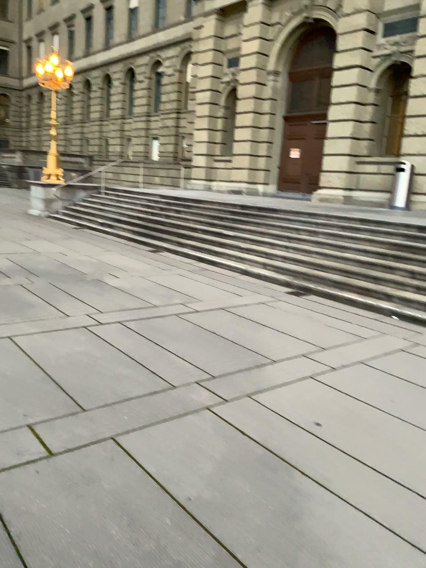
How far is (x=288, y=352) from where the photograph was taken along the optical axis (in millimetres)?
4715

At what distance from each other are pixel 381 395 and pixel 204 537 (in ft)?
7.48

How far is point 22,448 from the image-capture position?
270 cm

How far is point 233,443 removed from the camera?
2.94m

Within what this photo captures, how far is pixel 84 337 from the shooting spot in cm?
461

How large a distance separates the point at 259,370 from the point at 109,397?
4.60 ft

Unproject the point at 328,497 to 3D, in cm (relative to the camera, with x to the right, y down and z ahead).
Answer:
(62, 116, 250)

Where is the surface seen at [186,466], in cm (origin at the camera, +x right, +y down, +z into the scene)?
(-15, 106, 266)

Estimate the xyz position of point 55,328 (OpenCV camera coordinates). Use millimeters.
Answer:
(-1582, 511, 4754)

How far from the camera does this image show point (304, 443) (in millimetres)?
3021

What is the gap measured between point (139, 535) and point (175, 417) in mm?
1126

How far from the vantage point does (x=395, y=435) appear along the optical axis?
3.25 meters

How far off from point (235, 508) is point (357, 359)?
8.91 feet

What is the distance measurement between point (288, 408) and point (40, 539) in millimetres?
1978

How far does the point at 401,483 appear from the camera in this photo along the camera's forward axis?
269 centimetres

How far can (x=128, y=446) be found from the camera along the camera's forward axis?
2811mm

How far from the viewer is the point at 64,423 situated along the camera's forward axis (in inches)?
118
